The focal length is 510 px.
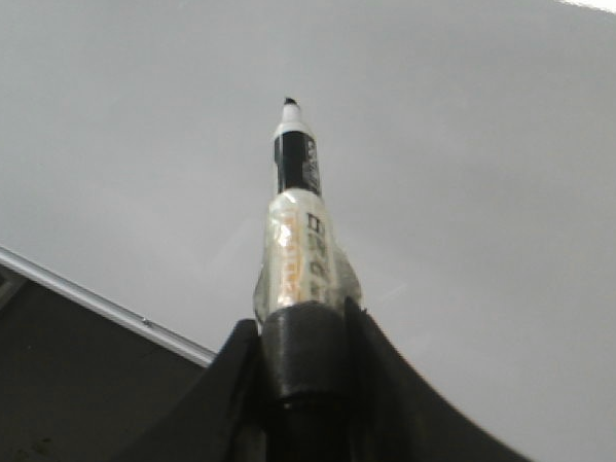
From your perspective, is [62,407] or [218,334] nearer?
[218,334]

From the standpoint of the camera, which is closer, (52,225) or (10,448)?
(52,225)

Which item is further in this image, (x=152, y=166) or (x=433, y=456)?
(x=152, y=166)

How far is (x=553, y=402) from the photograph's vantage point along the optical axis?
1.049 ft

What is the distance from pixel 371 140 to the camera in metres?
0.303

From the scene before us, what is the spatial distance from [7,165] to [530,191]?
15.66 inches

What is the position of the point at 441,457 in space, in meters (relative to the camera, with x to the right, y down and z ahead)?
(0.016, 0.028, 0.064)

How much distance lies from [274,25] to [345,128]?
0.243 feet

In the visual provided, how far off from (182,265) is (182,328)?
0.059 metres

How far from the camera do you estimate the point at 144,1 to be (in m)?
0.321

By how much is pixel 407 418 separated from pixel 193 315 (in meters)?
0.351

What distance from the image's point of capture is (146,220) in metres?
0.389

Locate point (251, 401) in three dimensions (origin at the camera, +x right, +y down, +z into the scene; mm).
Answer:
(-9, 27, 80)

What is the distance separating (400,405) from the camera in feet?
0.252

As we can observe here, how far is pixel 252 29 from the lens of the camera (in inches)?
12.02

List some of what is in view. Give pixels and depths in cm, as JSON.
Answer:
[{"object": "whiteboard", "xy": [465, 136], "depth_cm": 28.3}, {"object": "marker", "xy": [297, 219], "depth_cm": 11.3}]

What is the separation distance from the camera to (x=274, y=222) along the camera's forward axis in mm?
114

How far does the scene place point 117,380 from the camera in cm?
113.2
